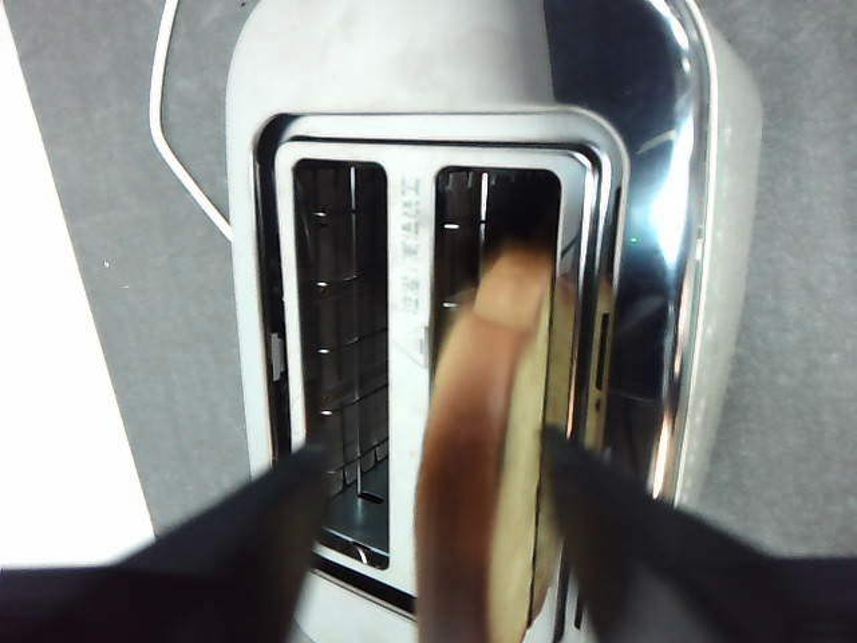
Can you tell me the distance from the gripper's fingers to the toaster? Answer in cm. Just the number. 8.7
